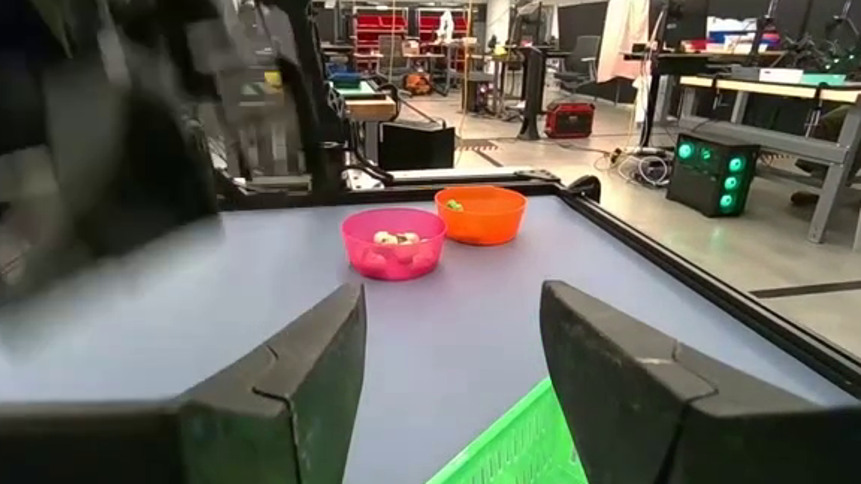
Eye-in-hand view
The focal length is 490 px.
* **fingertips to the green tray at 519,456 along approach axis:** 10.5 centimeters
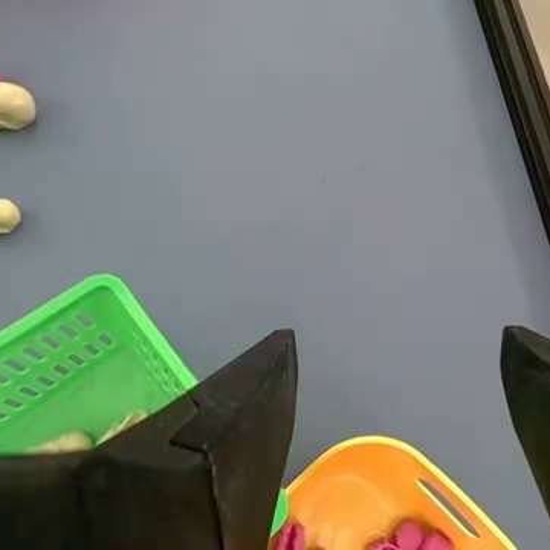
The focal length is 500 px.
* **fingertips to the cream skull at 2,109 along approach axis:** 15.6 centimeters
